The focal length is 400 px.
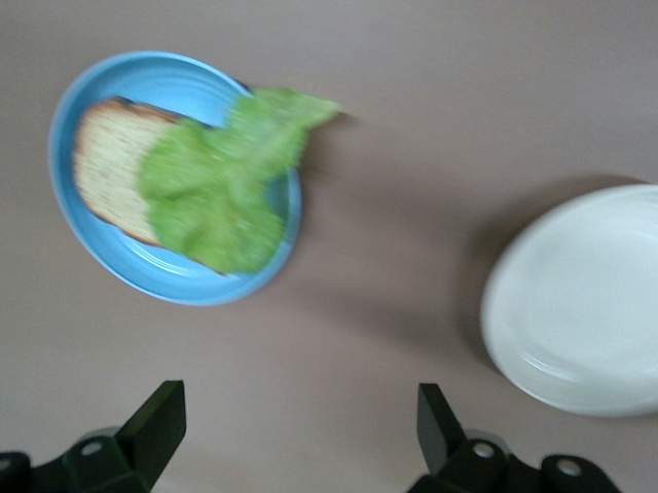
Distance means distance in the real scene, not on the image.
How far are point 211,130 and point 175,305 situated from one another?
18.5cm

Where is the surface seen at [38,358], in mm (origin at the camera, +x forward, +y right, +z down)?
(424, -315, 119)

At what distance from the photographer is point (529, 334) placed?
0.32 meters

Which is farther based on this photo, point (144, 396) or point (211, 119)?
point (144, 396)

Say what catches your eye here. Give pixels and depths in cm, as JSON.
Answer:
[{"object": "beige plate", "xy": [580, 298], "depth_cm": 31.0}, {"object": "blue plate", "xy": [176, 82], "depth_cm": 29.4}, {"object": "green lettuce leaf", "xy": [221, 185], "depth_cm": 26.9}]

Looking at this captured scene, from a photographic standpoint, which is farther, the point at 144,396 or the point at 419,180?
the point at 144,396

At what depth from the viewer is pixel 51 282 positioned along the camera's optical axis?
0.38 m

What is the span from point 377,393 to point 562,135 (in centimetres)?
27.0

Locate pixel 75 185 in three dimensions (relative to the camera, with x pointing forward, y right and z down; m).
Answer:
(0.322, -0.209, -0.051)

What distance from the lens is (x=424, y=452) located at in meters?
0.14

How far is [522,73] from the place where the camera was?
26.4 cm

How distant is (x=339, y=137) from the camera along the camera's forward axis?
29.6 cm

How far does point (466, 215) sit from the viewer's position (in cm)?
30.4

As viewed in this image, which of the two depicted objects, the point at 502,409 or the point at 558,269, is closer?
the point at 558,269

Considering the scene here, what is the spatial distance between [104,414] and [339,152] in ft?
1.30

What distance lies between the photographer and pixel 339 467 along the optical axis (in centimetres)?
42.5

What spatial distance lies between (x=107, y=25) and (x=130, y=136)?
8.5 centimetres

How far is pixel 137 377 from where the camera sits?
415mm
